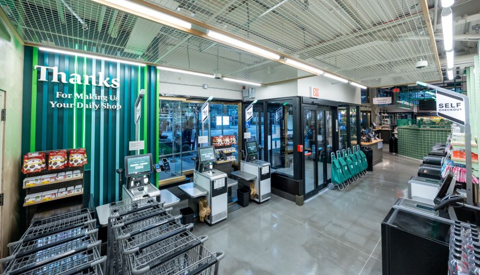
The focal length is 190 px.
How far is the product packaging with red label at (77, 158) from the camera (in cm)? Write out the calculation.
Edges: (68, 158), (87, 158)
Real size ≈ 28.5 cm
Size in pixels = 87 - 68 = 19 px
Distance from the camera = focal length × real size / size in pixels = 190 × 28.5 / 19 = 285.0 cm
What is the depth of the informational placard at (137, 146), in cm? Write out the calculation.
Edges: (128, 146), (144, 144)
Real size ≈ 29.9 cm
Size in pixels = √((144 - 128)² + (146 - 144)²) = 16 px
Distance from the camera = focal length × real size / size in pixels = 190 × 29.9 / 16 = 355.1 cm
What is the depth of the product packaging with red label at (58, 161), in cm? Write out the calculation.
Edges: (57, 150), (57, 169)
Real size ≈ 27.1 cm
Size in pixels = 169 - 150 = 19 px
Distance from the camera = focal length × real size / size in pixels = 190 × 27.1 / 19 = 271.0 cm
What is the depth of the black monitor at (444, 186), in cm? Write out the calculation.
Edges: (452, 171), (439, 199)
Real size ≈ 29.3 cm
Size in pixels = √((452 - 439)² + (199 - 171)²) = 31 px
Distance from the camera = focal length × real size / size in pixels = 190 × 29.3 / 31 = 179.6 cm
